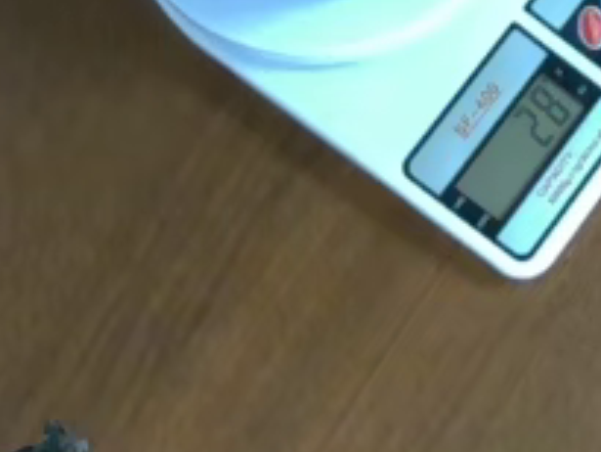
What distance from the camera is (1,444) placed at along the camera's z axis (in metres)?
0.377

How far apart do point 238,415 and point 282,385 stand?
0.018 m

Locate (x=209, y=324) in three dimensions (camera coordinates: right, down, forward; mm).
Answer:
(-30, 35, 366)

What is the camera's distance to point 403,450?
1.125 ft

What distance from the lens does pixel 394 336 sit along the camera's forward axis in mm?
349

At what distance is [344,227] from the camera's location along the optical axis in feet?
1.180

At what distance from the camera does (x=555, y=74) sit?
0.331 meters

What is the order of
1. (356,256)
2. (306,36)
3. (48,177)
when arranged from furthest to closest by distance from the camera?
(48,177)
(356,256)
(306,36)

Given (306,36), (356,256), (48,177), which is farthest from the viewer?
(48,177)

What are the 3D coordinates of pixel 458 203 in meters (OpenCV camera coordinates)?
(0.055, -0.008, 0.332)

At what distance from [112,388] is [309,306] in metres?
0.075

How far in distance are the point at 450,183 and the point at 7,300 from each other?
0.168m

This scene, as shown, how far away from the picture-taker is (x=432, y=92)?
0.337 meters

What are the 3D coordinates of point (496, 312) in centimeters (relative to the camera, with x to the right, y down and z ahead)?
(7.1, 3.2, 34.2)

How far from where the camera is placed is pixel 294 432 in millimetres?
353

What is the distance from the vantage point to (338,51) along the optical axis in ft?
1.086

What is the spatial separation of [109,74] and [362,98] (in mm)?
105

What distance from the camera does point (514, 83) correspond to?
1.091 ft

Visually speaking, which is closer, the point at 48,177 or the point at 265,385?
the point at 265,385

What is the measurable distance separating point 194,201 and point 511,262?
0.122 m

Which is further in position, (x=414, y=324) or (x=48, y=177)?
(x=48, y=177)

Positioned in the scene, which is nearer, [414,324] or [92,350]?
[414,324]
